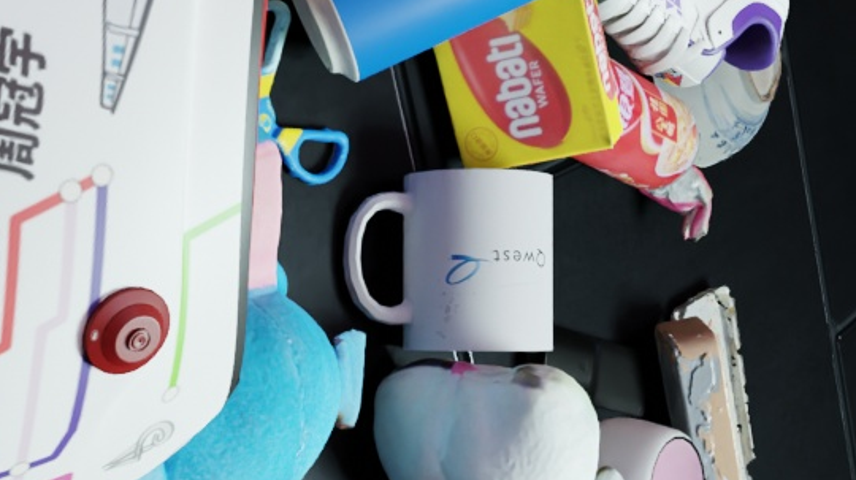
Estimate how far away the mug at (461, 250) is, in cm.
80.2
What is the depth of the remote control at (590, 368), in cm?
95.4
